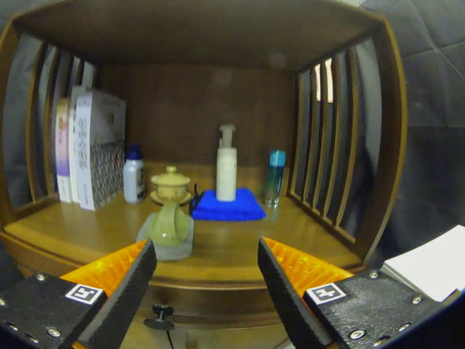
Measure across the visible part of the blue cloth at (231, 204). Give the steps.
Physical span ≈ 12.0 cm
Edges: (197, 204), (258, 204)
Span in the image = 258 − 197 = 61 px
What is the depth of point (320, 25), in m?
0.235
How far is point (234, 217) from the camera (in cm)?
37.7
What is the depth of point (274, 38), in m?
0.312
